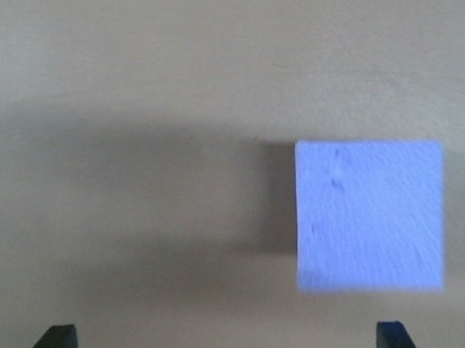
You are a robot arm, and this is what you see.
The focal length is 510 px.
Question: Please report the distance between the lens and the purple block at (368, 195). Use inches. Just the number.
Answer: 8

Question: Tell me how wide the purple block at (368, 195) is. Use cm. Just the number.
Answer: 6

